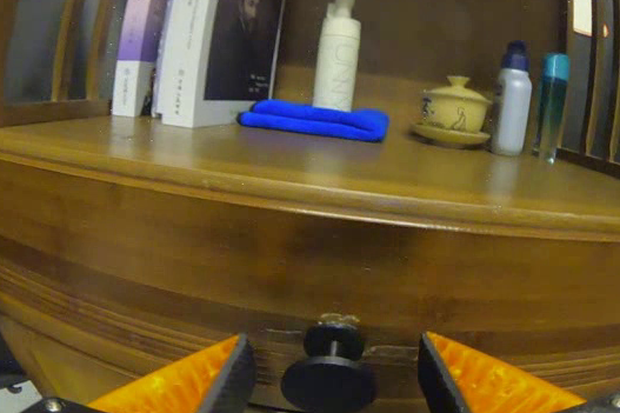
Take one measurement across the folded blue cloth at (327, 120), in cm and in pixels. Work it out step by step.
Physical size ≈ 13.7 cm
Edge pixels: (244, 111), (387, 127)
Apparent size = √((387 − 244)² + (127 − 111)²) = 144 px
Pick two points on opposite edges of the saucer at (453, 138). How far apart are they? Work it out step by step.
Physical size ≈ 7.6 cm
Edge pixels: (413, 130), (484, 141)
Apparent size = √((484 − 413)² + (141 − 130)²) = 72 px
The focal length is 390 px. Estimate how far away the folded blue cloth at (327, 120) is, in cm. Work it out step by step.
Depth = focal length × physical size ÷ apparent size = 390 × 13.7 ÷ 144 = 37.1 cm
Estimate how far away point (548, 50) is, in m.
0.460
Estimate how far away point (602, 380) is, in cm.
16.7
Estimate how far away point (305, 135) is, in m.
0.337
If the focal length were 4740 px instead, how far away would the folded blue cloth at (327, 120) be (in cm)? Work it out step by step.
Depth = focal length × physical size ÷ apparent size = 4740 × 13.7 ÷ 144 = 451.0 cm
